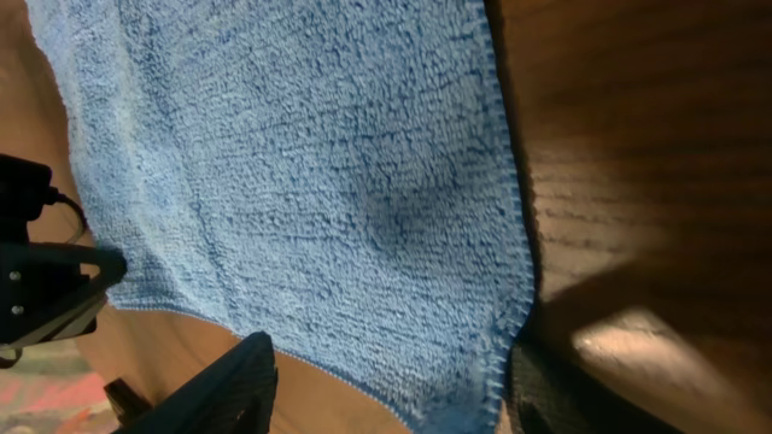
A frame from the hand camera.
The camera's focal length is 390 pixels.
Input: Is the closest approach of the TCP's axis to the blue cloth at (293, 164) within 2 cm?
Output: No.
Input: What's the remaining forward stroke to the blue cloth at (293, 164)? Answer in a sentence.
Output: Ignoring sideways offset, the blue cloth at (293, 164) is ahead of the fingertips along the gripper's axis by 4.5 cm.
